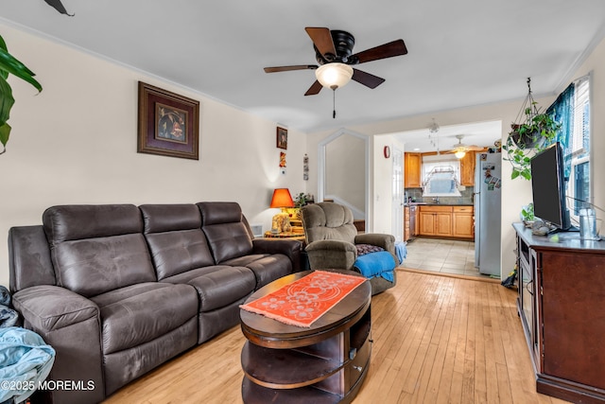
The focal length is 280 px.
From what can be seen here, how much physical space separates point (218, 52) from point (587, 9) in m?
2.62

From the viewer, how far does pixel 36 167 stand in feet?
6.86

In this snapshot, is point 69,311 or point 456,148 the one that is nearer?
point 69,311

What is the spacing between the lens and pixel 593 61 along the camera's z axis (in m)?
2.23

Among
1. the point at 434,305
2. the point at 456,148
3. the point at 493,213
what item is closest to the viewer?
the point at 434,305

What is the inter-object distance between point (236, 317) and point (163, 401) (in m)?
0.89

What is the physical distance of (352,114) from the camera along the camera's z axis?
4.14m

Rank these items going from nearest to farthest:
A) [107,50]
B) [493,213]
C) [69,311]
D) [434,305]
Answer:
[69,311] → [107,50] → [434,305] → [493,213]

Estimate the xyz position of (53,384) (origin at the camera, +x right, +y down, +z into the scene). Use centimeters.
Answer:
(-122, 90, 137)

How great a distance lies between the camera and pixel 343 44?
6.82 ft

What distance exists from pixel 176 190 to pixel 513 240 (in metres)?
4.10

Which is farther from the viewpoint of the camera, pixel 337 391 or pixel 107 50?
pixel 107 50

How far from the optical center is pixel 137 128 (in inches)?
106

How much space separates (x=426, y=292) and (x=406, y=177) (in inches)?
181

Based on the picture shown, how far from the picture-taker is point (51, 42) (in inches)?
84.8

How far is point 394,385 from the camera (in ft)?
5.52

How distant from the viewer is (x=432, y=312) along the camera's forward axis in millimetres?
2730

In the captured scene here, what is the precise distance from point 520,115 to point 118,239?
456 cm

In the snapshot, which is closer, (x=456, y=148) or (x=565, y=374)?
(x=565, y=374)

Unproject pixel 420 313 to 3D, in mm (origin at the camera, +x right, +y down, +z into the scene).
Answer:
(1147, 1087, 2711)

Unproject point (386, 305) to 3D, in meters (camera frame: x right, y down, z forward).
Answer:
(0.88, 1.08, 2.92)

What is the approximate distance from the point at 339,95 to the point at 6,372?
341 cm

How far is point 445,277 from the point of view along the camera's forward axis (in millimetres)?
3896
